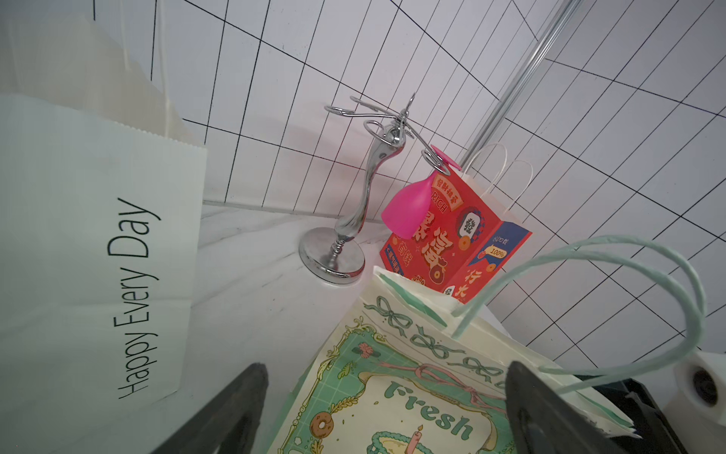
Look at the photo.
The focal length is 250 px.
Q1. What's the move from fingertips to the bag at (x=102, y=185), per gripper axis?
[a] 13.6 cm to the right, 4.9 cm down, 6.0 cm forward
[b] 13.6 cm to the left, 4.9 cm up, 6.0 cm forward
[c] 13.6 cm to the left, 4.9 cm down, 6.0 cm forward
[d] 13.6 cm to the right, 4.9 cm up, 6.0 cm forward
A1. [b]

